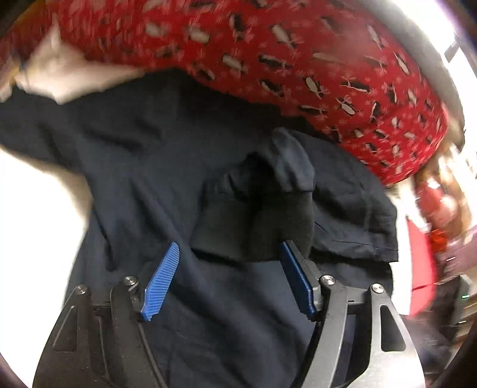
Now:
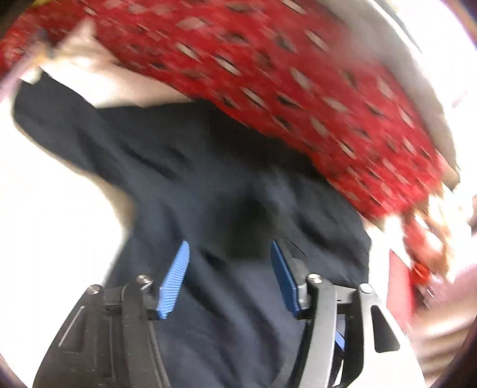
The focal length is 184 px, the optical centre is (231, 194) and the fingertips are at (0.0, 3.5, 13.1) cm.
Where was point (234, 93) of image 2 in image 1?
[210, 62]
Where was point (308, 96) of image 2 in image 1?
[292, 52]
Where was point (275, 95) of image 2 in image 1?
[256, 57]
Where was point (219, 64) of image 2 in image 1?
[189, 35]
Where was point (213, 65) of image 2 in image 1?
[183, 38]
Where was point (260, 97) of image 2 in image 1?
[239, 62]
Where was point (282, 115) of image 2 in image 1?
[268, 78]
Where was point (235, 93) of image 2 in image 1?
[210, 63]
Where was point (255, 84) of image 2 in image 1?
[232, 50]
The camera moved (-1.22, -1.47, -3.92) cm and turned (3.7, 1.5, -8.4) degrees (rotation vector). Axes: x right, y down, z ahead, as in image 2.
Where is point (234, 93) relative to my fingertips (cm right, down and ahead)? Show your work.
In image 1: (210, 62)
Lens distortion: too large to triangulate
Depth by eye ≈ 28.1 cm
Right of the camera ≈ 0.6 cm
Down from the camera ≈ -17.3 cm
From the fingertips = (right, down, depth) − fingertips = (0.6, -17.3, 28.1) − (0.0, 3.5, 13.1) = (0.6, -20.8, 15.0) cm
Between the fingers? no
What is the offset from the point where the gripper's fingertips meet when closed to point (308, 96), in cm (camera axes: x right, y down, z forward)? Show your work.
In image 1: (292, 52)
Lens distortion: too large to triangulate
Depth by eye ≈ 23.6 cm
Right of the camera ≈ 11.8 cm
Down from the camera ≈ -15.0 cm
From the fingertips = (right, down, depth) − fingertips = (11.8, -15.0, 23.6) − (0.0, 3.5, 13.1) = (11.8, -18.5, 10.5) cm
Between the fingers? no
